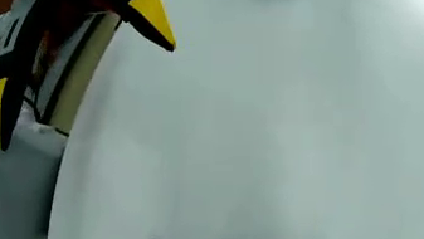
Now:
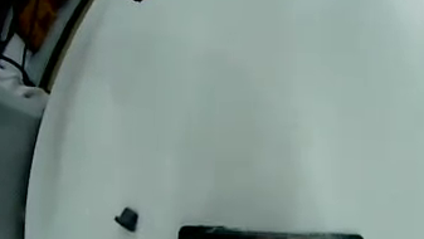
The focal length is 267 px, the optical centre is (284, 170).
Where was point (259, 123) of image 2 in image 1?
[267, 164]
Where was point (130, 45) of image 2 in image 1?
[145, 92]
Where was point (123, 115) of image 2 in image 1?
[144, 156]
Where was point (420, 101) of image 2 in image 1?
[403, 135]
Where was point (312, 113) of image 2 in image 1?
[311, 153]
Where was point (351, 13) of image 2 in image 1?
[340, 60]
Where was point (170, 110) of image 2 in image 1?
[187, 152]
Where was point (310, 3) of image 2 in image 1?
[304, 53]
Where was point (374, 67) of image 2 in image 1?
[362, 109]
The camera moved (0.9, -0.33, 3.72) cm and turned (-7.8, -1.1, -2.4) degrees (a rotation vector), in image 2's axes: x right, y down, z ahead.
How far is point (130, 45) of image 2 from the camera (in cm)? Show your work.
Match in image 1: (145, 92)
Lens distortion: too large to triangulate
Depth by eye ~ 22.8 cm
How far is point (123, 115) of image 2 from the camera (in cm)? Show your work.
Match in image 1: (144, 156)
Lens distortion: too large to triangulate
Depth by eye ~ 21.0 cm
